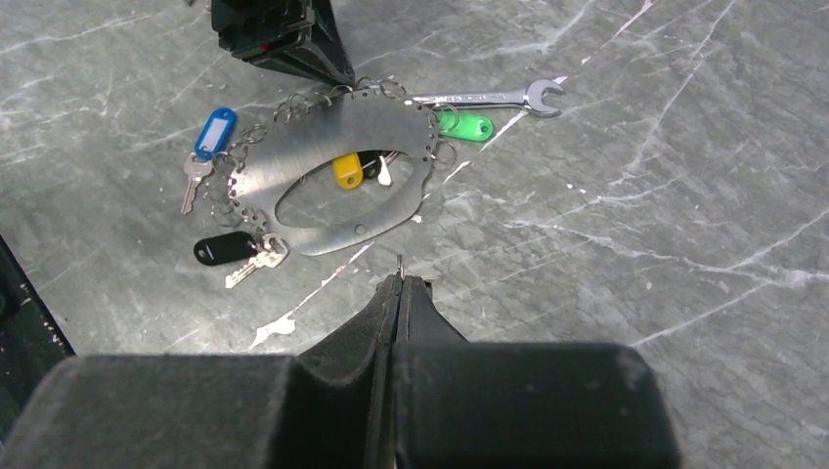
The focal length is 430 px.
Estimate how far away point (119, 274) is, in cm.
32.3
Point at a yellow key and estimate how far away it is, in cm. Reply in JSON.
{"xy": [346, 170], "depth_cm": 33.1}
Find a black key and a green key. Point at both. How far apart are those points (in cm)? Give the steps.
Black key: pixel (223, 249), depth ≈ 31.8 cm
Green key: pixel (466, 125), depth ≈ 34.3 cm
Difference in the image plane ≈ 21.0 cm
Depth difference = 34.3 - 31.8 = 2.5 cm
Straight-line distance = √(difference in the image plane² + depth difference²) = √(21.0² + 2.5²) = 21.1 cm
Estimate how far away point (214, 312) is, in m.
0.313
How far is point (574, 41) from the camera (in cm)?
36.6
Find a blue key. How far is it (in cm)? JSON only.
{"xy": [211, 134], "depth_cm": 34.5}
